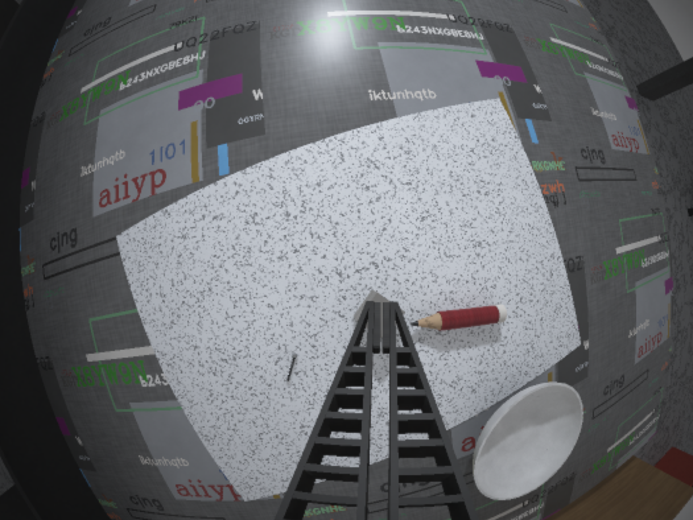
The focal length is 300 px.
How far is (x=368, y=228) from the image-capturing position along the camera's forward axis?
267 millimetres

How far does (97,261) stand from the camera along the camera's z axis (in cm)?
24.7

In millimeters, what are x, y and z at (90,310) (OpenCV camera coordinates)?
(-286, 51, 244)

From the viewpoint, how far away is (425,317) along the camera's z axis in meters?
0.26

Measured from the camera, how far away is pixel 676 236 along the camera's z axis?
111.9cm

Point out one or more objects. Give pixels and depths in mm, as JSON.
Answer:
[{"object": "bowl", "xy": [527, 440], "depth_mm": 269}, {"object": "marker", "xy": [463, 318], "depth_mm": 252}]

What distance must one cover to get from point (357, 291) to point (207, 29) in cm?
35.7

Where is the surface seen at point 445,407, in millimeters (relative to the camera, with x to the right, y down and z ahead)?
(99, 150, 267)

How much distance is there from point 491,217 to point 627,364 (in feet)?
1.14

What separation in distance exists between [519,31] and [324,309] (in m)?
0.46

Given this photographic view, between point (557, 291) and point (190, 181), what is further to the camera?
point (557, 291)

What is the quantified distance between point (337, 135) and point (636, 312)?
0.49 m

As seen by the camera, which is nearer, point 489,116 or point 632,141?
point 489,116

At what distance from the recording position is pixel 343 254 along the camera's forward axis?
0.27 metres

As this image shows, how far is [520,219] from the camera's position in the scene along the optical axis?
0.28 metres

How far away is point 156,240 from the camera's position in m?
0.25

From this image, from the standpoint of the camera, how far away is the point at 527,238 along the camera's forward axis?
27.9 cm
